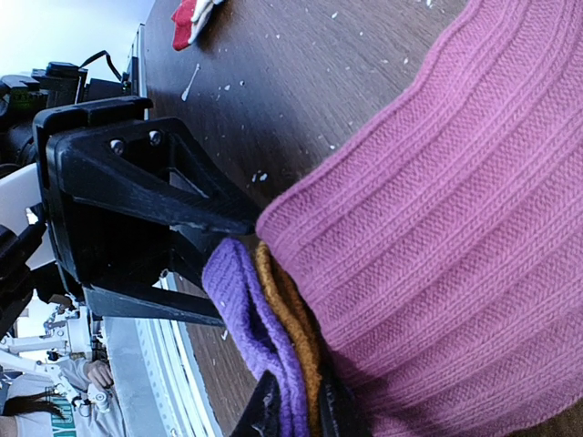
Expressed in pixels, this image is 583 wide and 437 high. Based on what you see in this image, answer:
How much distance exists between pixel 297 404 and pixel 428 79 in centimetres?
8.9

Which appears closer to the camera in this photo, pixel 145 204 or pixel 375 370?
pixel 375 370

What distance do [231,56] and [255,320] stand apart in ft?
0.464

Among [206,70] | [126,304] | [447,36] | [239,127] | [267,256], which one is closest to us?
[447,36]

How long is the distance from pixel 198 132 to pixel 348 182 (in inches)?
5.19

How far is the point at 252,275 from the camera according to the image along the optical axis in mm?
92

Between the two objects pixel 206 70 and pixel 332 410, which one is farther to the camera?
pixel 206 70

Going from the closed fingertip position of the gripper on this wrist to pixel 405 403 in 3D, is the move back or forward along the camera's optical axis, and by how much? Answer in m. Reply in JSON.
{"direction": "back", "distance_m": 0.023}

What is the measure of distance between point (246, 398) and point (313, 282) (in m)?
0.094

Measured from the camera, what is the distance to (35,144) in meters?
0.097

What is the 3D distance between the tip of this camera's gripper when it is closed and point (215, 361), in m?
0.086

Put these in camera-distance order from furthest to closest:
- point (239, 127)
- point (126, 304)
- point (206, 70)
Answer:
1. point (206, 70)
2. point (239, 127)
3. point (126, 304)

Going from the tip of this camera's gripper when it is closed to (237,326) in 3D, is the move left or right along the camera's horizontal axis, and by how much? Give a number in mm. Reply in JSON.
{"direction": "left", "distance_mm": 19}

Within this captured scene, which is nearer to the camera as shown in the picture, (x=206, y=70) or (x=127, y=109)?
(x=127, y=109)

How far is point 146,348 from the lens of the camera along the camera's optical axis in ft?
0.875

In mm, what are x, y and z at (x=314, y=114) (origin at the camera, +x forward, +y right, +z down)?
(106, 7, -36)

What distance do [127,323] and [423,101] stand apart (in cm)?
40.1

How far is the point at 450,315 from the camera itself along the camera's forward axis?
6.3cm

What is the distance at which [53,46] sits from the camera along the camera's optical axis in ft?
1.320

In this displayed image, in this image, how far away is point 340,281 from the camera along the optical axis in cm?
8.0

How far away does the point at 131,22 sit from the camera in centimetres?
44.0

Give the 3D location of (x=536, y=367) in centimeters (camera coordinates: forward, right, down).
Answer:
(4.7, 5.2, 3.3)

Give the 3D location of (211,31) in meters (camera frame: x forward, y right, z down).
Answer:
(0.182, -0.058, -0.128)

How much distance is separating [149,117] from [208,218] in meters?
0.243

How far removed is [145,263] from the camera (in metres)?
0.140

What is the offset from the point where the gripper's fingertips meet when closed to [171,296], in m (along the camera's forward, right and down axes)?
(0.031, -0.055, -0.020)

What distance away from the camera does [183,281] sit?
192 millimetres
